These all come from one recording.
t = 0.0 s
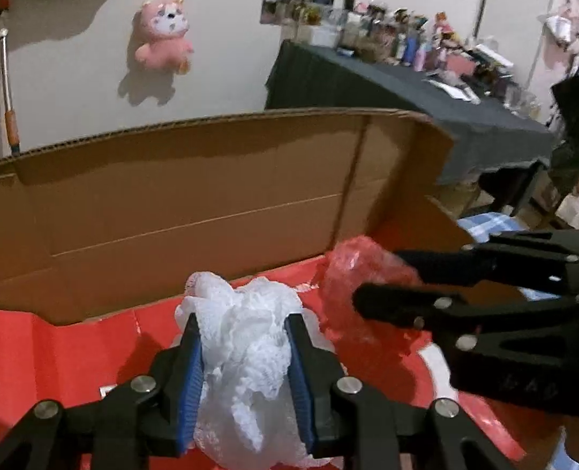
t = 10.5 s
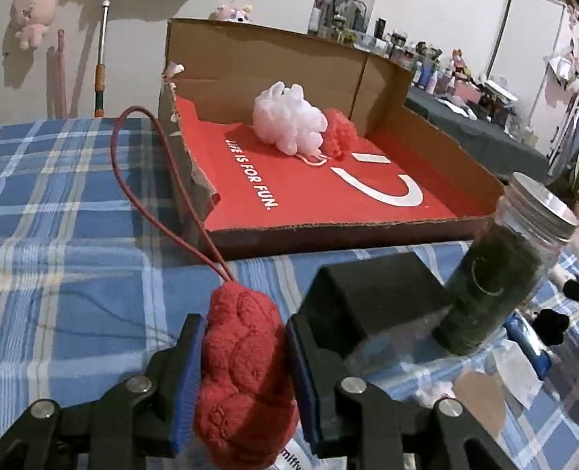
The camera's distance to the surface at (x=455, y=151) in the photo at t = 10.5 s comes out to 39.6 centimeters.
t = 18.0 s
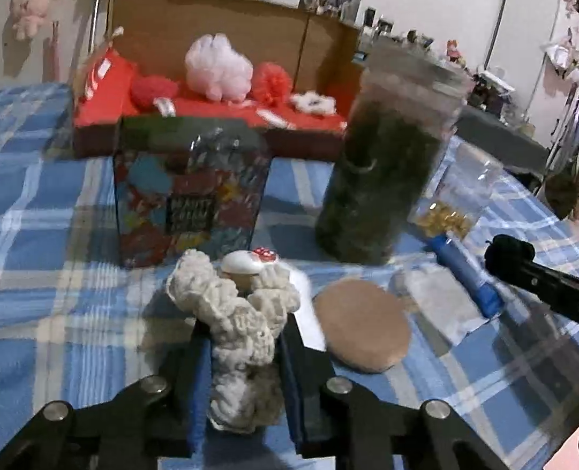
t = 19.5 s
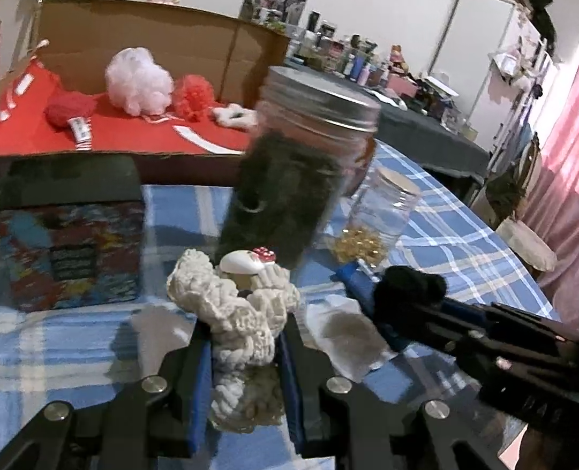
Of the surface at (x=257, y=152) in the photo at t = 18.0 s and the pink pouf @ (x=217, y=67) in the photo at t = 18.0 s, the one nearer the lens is the surface at (x=257, y=152) in the photo at t = 18.0 s.
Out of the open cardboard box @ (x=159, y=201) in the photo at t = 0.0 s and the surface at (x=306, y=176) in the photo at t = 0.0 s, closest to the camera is the open cardboard box @ (x=159, y=201) in the photo at t = 0.0 s.
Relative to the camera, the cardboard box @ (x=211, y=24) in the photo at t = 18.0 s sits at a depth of 38.1 centimeters.
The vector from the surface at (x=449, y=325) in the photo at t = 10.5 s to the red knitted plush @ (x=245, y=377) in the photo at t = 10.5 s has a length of 17.4 centimeters.
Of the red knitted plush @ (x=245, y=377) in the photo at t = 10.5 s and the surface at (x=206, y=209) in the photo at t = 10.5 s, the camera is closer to the red knitted plush @ (x=245, y=377) in the photo at t = 10.5 s.
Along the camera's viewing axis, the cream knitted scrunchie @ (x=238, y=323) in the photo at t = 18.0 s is 9.9 centimeters out.
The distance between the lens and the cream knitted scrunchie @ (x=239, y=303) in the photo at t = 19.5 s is 10.2 centimeters.
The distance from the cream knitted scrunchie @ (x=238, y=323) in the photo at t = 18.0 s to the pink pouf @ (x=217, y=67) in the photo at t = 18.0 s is 33.3 centimeters.
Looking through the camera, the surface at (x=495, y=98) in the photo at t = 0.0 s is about 118.7 centimeters away.
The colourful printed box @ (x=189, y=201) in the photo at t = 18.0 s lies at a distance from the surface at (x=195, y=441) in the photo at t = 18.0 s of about 10.1 centimeters.
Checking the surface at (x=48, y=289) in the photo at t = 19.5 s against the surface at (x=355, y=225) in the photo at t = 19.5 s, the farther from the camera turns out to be the surface at (x=355, y=225) in the photo at t = 19.5 s.
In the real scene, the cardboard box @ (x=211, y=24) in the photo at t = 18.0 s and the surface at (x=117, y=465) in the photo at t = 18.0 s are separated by 48.2 centimeters, point to point.
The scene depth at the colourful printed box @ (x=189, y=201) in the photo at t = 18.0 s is 13.9 centimeters.
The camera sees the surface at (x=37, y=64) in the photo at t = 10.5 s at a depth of 83.8 centimeters.
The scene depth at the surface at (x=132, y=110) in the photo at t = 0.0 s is 94.3 centimeters.
